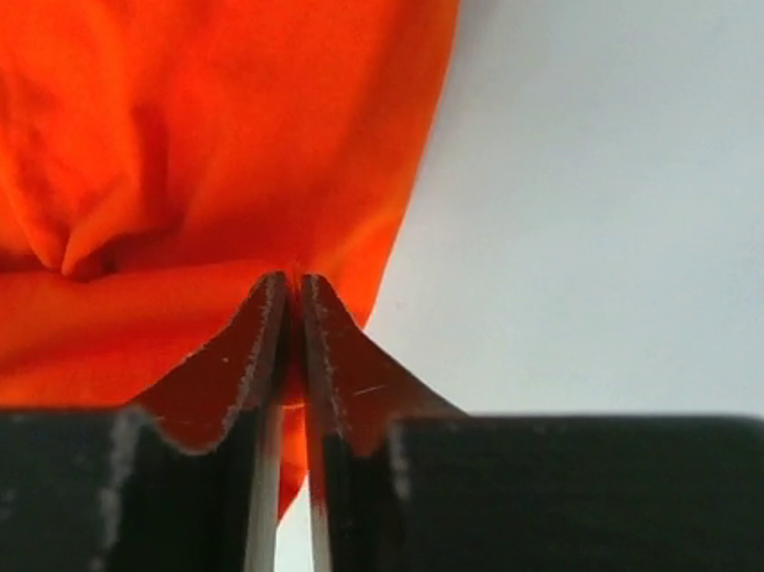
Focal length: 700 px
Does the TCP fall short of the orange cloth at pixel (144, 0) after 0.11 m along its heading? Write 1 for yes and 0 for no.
0
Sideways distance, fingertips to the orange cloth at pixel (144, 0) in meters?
left 0.037 m
